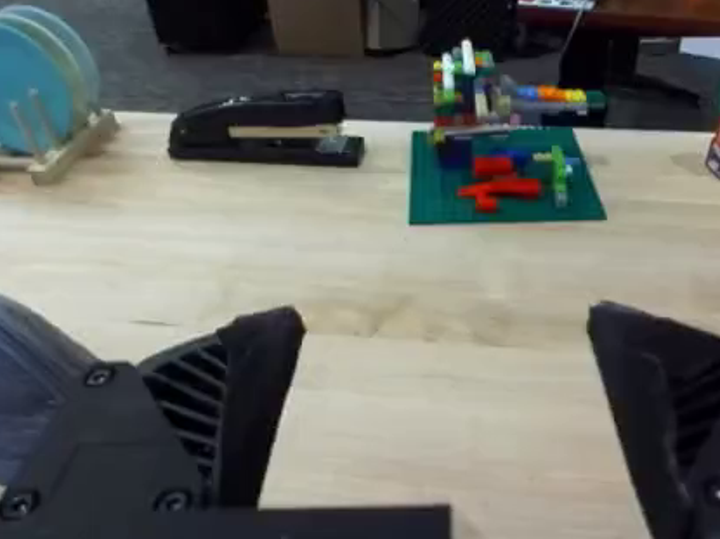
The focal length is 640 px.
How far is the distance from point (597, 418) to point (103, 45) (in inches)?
150.84

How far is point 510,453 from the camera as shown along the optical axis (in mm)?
337

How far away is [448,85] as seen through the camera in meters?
0.50

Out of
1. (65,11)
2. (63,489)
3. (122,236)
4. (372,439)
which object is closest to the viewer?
(63,489)

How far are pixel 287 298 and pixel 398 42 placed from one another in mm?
3042

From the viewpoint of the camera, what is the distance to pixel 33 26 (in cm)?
60.4

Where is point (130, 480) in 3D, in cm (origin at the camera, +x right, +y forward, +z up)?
(-4.0, 11.7, -3.7)

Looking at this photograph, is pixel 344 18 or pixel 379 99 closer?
pixel 379 99

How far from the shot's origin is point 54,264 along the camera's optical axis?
515 millimetres

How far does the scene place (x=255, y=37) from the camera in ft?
11.74

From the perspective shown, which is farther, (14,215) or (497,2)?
(497,2)

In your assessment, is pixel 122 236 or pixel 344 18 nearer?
pixel 122 236

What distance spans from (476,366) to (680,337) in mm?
245

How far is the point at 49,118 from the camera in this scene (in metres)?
0.62

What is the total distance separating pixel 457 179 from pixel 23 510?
47.5cm

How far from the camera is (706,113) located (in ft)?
7.96

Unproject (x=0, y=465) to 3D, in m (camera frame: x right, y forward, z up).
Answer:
(-0.187, 0.359, -0.103)

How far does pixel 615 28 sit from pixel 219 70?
7.831ft

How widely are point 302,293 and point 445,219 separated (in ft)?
0.44

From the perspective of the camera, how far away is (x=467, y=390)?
14.72 inches

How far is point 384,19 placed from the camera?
3.15 metres

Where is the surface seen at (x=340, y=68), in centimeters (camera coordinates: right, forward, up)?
(-8.7, 315.5, 98.9)

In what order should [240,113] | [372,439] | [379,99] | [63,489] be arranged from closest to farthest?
[63,489] → [372,439] → [240,113] → [379,99]
